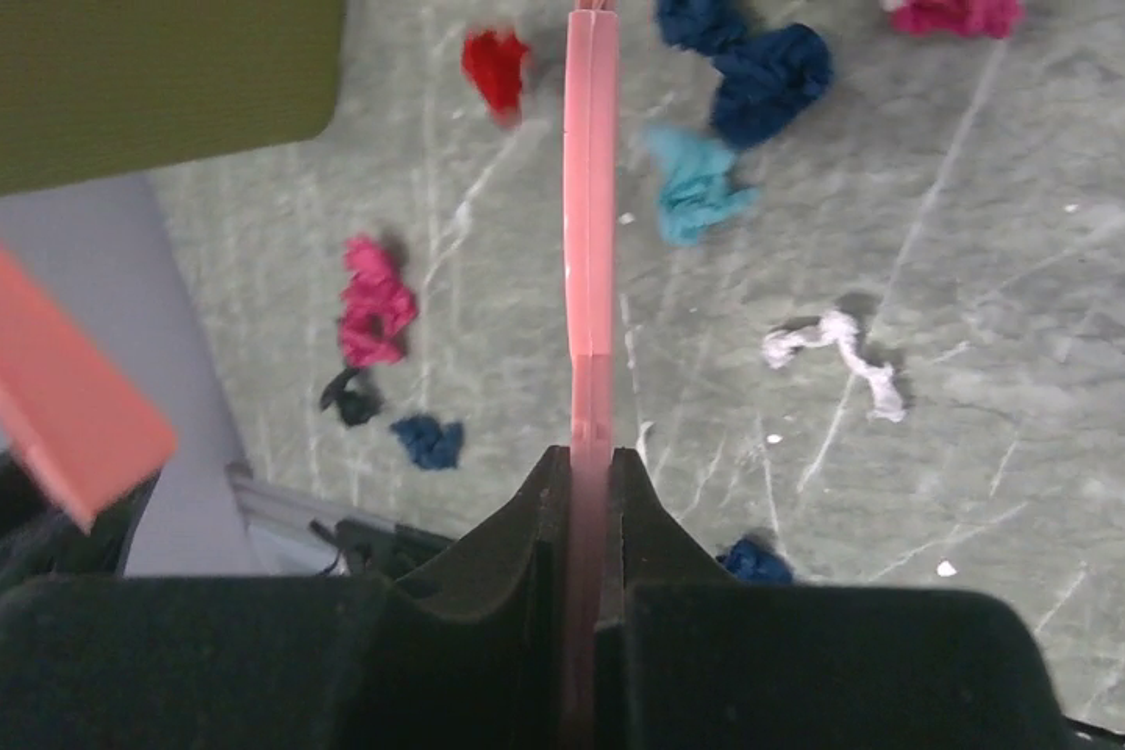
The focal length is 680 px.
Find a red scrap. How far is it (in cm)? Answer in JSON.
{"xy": [496, 55], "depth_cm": 32.8}
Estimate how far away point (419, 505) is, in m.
0.573
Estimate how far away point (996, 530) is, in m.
0.319
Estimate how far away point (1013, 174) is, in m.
0.266
